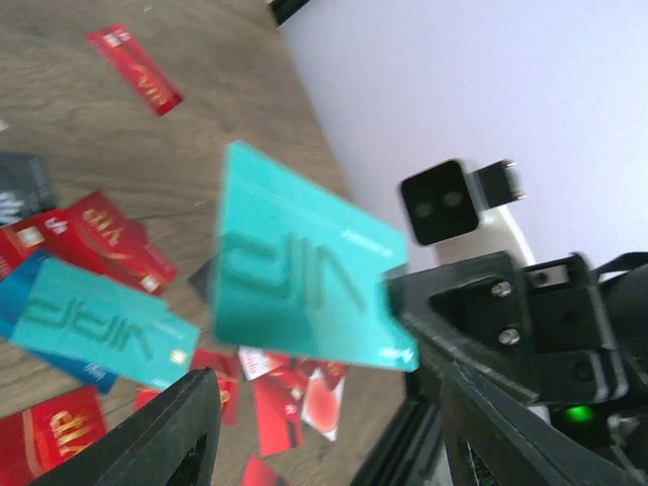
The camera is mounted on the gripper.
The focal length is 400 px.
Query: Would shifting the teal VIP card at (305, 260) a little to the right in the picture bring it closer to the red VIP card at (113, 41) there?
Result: no
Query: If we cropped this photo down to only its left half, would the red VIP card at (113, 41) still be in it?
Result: yes
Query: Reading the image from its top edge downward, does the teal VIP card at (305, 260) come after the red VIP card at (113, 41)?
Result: yes
